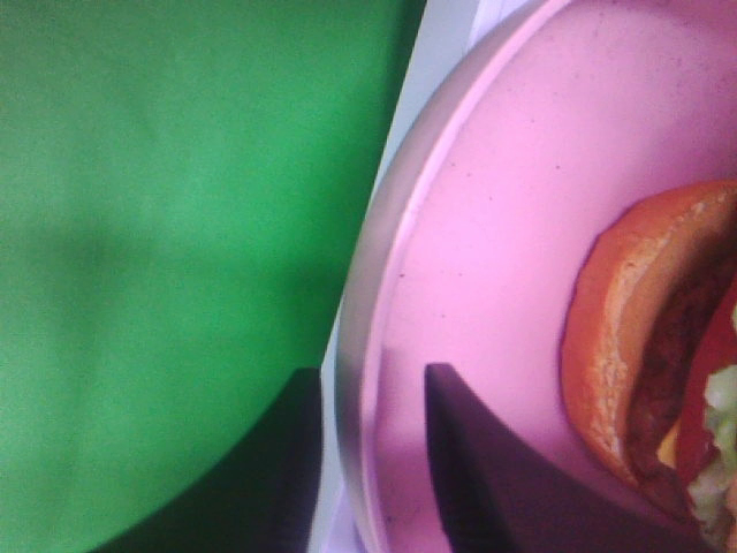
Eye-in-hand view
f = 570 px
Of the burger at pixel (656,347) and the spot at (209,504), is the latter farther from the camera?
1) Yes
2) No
2
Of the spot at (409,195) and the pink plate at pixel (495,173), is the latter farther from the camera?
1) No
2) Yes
2
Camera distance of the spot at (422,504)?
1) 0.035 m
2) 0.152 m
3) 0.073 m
2
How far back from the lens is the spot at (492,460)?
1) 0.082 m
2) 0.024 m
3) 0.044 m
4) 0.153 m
1
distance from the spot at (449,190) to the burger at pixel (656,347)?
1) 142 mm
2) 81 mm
2
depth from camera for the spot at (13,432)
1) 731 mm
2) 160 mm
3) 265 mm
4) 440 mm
2
